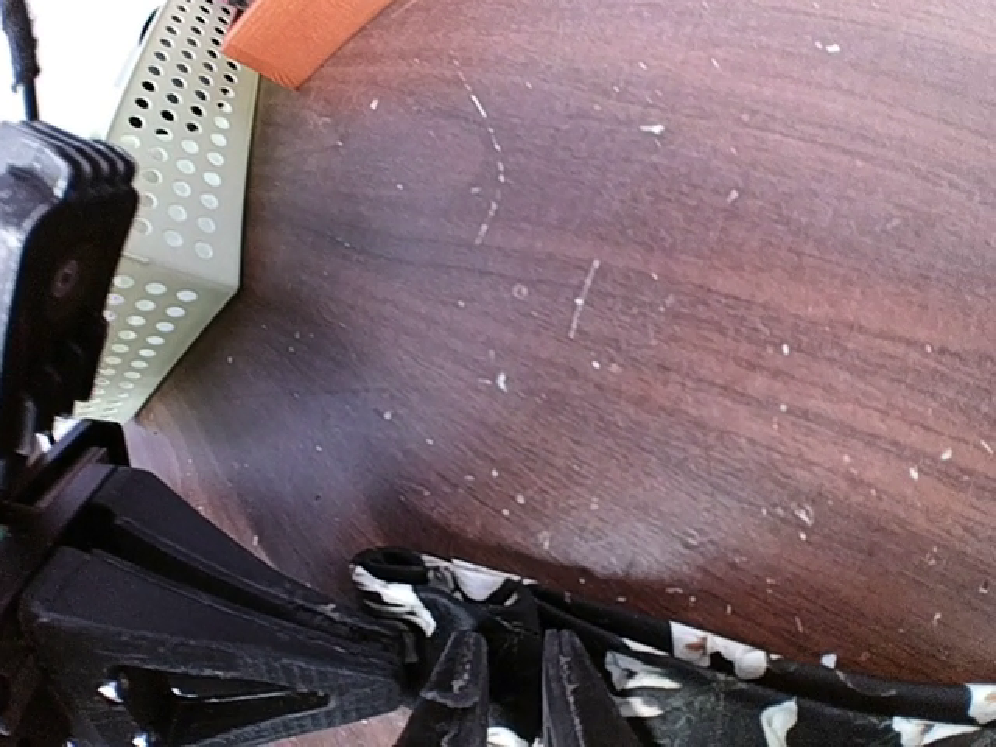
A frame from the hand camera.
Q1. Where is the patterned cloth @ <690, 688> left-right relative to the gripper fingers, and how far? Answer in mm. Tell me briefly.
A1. 30 millimetres to the right.

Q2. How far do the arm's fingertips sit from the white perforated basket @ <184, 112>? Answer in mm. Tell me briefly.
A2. Around 275 millimetres to the white perforated basket.

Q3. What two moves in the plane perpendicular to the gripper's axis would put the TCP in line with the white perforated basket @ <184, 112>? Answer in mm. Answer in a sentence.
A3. Go 164 millimetres to the left and 123 millimetres up.

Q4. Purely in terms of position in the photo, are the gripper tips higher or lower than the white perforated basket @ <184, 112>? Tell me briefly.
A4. The gripper tips are lower in the photo.

